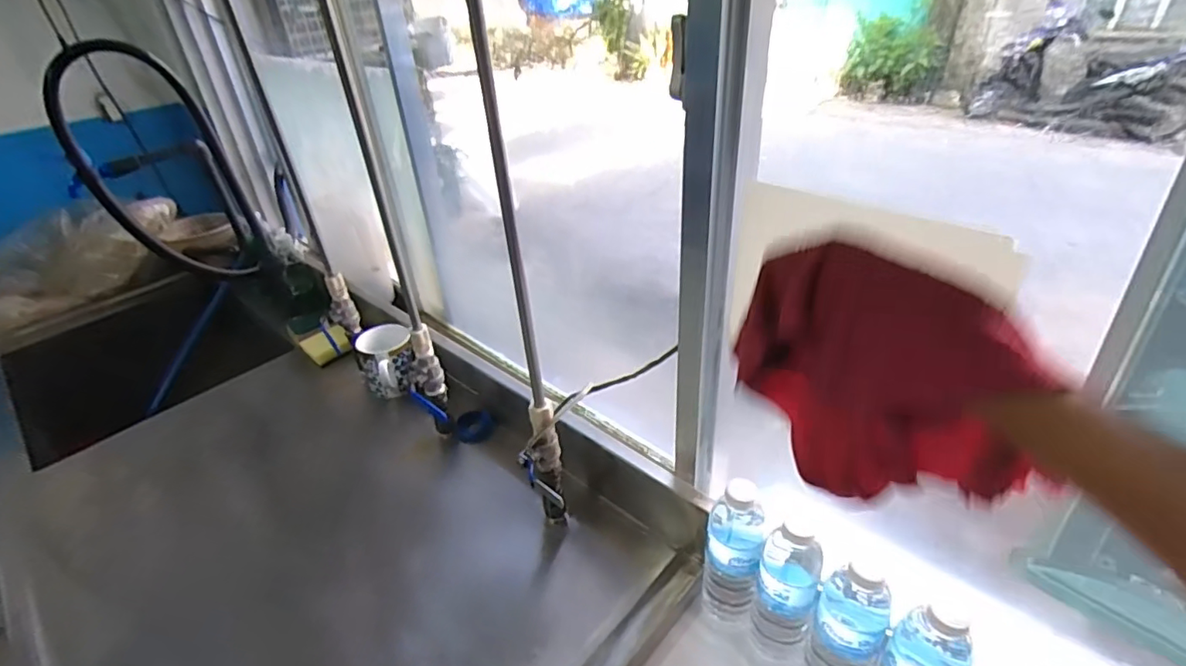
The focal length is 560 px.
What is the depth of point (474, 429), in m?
0.892
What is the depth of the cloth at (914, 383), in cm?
43.8
